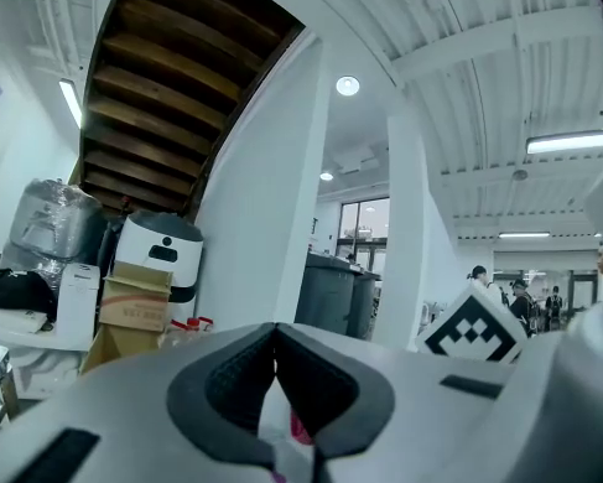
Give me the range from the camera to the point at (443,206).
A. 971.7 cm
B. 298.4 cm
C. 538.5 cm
B.
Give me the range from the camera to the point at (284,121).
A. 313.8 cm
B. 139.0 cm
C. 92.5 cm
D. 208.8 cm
C.
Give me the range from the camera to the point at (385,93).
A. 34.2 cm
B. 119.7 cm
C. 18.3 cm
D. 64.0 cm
B.
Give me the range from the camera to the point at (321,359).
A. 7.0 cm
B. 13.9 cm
A.
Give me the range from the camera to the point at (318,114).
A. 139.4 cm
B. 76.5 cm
B.
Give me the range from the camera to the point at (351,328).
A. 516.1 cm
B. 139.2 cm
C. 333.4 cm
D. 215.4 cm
B.
